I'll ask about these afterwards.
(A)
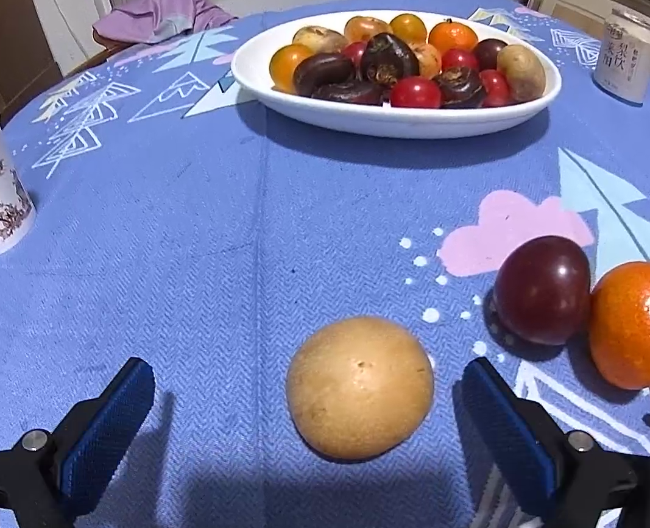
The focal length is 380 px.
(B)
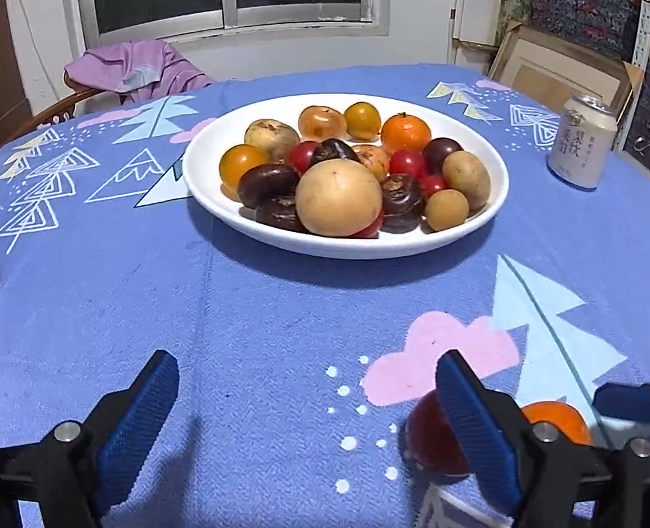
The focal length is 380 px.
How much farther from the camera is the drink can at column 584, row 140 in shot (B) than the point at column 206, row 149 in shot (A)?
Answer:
58 millimetres
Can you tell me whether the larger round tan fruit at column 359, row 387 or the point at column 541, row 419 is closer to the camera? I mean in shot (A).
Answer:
The point at column 541, row 419
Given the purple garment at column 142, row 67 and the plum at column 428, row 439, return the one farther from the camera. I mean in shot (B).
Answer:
The purple garment
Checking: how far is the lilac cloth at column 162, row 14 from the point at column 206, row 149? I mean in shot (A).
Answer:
910 millimetres
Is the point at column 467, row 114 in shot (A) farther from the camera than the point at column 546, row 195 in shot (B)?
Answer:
No
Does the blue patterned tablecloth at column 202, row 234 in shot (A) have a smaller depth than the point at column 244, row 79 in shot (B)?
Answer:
Yes
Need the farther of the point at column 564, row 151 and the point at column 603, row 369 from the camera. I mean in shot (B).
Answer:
The point at column 564, row 151
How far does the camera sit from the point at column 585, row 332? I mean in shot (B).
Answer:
196 millimetres
